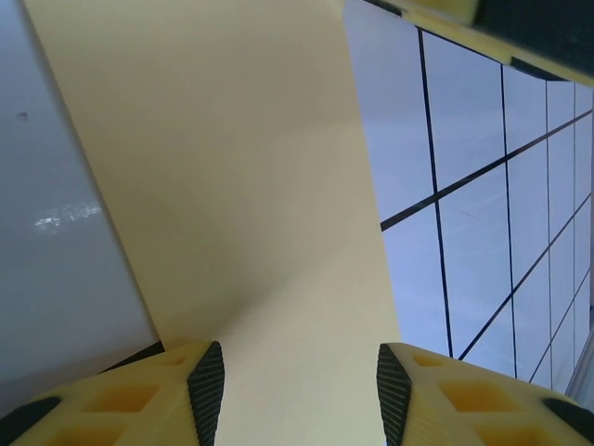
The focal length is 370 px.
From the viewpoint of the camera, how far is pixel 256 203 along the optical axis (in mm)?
107

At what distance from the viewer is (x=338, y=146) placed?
13.0 cm

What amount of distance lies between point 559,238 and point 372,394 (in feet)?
1.011

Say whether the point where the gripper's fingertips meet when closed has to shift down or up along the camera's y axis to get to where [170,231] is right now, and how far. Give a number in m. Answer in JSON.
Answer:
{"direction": "up", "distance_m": 0.033}

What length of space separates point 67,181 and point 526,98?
301 millimetres

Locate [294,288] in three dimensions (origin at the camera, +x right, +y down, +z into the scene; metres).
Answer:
(0.000, 0.021, 0.120)

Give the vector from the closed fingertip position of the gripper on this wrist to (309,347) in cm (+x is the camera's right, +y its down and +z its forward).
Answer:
(0.3, 0.8, 3.3)

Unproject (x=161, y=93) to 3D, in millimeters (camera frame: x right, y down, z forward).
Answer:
(-32, -31, 87)

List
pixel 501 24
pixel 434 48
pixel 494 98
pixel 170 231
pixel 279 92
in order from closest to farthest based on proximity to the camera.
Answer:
pixel 501 24
pixel 170 231
pixel 279 92
pixel 434 48
pixel 494 98

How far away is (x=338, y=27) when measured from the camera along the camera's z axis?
4.97 inches

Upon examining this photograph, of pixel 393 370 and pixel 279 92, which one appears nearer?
pixel 393 370

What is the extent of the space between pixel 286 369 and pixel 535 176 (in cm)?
27.2

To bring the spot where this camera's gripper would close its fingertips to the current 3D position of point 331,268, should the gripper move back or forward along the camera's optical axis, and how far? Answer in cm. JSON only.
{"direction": "forward", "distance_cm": 3.8}

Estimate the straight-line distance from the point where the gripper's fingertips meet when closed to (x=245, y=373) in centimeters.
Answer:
2.4

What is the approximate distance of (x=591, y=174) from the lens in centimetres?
44.4

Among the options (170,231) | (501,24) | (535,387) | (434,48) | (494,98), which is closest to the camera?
(501,24)

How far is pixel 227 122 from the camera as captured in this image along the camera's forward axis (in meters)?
0.099

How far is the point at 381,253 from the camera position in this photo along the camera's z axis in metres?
0.152

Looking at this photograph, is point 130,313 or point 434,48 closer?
point 130,313

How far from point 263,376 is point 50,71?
9.6 centimetres

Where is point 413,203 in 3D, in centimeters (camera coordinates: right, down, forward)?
(5.4, -1.0, 16.6)

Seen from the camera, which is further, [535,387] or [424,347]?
[424,347]

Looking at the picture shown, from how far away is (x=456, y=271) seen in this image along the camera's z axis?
20.2 cm

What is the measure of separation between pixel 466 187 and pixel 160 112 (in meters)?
0.173

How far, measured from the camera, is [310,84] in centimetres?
11.9

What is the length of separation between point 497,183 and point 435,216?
8.6 cm

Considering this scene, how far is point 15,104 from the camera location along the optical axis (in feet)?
0.224
